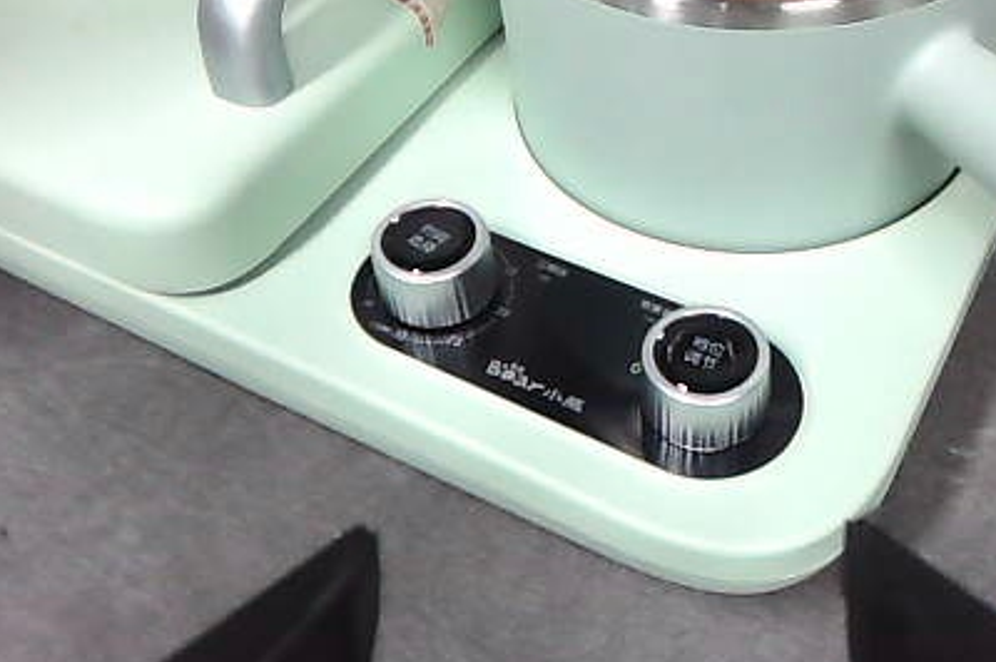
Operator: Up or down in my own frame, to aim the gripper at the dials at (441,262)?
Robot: down
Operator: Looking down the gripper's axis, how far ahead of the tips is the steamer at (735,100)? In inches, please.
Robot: 7.1 in
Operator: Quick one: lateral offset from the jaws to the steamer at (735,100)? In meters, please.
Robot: right: 0.033 m
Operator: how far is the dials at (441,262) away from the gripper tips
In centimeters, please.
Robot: 19.2 cm
